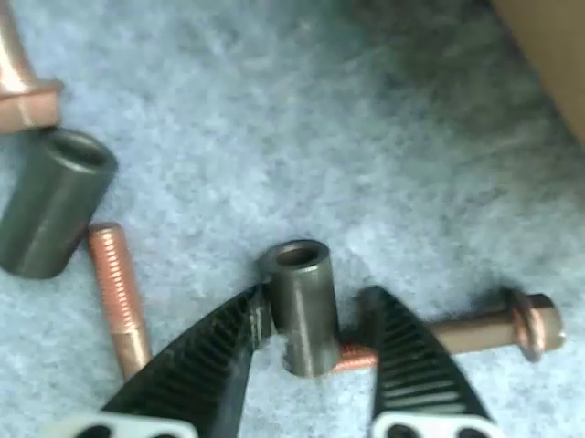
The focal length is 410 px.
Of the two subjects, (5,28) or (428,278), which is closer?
(5,28)

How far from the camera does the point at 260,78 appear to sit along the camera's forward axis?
0.312 feet

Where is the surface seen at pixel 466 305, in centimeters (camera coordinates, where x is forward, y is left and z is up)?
(12.0, -4.7, -2.5)

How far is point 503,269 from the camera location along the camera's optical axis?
0.115m

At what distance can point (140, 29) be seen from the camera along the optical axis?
9.1cm

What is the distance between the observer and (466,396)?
82mm

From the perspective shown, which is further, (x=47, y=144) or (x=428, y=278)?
(x=428, y=278)

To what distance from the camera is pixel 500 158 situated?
10.2 cm

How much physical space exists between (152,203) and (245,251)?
0.027 m

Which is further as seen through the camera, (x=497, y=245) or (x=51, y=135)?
(x=497, y=245)

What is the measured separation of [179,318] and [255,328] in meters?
0.031

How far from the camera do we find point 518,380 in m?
0.131

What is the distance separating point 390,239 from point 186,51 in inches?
2.70

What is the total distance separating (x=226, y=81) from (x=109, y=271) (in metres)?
0.058

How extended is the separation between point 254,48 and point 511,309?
9.5 cm

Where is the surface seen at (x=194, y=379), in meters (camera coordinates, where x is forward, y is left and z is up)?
(0.086, 0.023, -0.033)

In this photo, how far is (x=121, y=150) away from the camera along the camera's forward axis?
103mm

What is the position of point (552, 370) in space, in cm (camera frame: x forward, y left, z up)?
(13.0, -7.8, -4.8)

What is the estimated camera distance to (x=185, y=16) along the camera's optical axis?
90 mm

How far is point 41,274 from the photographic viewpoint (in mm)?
101

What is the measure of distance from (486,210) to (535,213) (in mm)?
13
